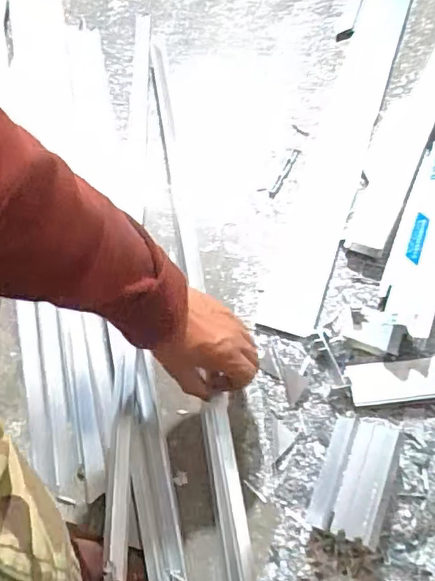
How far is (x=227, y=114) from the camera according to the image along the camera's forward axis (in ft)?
2.500

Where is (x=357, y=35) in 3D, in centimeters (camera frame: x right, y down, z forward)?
(21.1, -38.3, 79.7)

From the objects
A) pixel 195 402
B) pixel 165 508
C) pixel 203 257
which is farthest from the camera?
pixel 203 257

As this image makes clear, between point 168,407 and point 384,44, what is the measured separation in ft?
1.977

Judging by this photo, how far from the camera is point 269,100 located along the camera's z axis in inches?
30.23

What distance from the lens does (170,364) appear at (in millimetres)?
506

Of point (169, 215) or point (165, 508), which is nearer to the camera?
point (165, 508)

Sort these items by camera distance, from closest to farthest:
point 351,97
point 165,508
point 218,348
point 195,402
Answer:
point 218,348 → point 165,508 → point 195,402 → point 351,97

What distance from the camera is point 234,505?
55.6 centimetres

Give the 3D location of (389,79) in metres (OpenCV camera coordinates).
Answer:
(0.244, -0.300, 0.755)

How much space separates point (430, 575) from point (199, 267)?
40.0cm

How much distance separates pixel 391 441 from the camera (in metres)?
0.519

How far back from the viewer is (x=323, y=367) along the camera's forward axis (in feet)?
1.942

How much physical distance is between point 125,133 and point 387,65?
0.391 metres

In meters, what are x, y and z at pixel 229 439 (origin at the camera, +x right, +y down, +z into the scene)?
(0.013, 0.158, 0.579)

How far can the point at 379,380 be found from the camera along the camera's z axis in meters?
0.576

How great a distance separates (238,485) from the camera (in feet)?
1.855

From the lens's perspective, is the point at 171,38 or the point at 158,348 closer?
the point at 158,348

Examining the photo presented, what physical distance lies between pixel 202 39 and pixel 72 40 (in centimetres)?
21.2

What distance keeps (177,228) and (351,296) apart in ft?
0.777

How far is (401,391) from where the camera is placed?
1.854 ft

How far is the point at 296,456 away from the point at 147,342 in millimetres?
206

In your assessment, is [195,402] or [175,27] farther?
[175,27]
